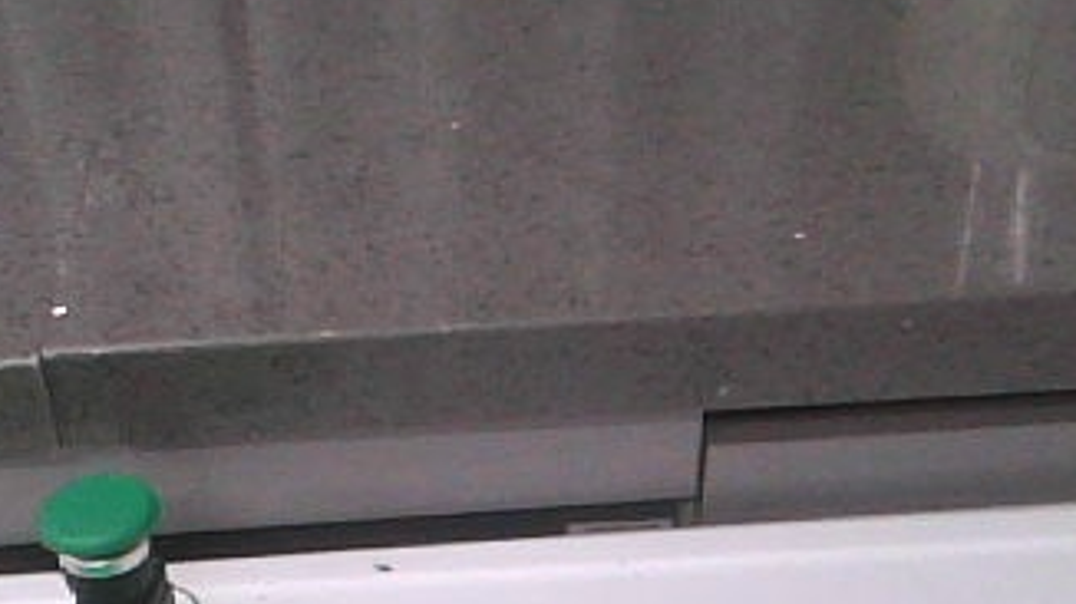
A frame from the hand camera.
Input: Let me know whether the green cap at (94, 519) exceeds 0.7 inches in width. Yes or no?
Output: Yes
